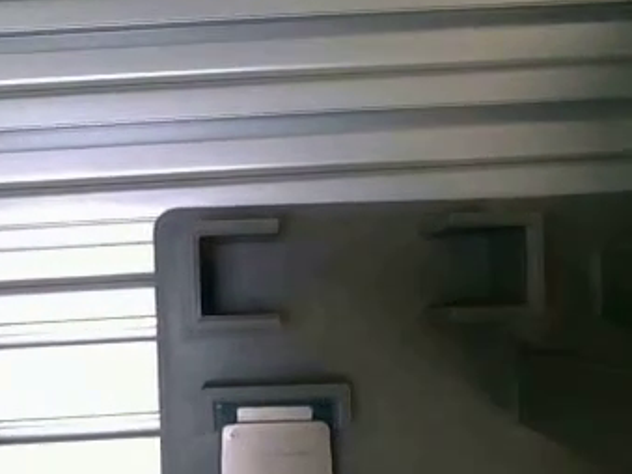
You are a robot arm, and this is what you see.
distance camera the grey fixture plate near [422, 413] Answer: 11.5 inches
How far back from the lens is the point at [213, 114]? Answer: 11.8 inches
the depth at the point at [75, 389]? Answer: 11.2 inches
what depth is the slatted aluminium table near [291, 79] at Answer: 12.0 inches
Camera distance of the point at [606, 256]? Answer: 11.8 inches
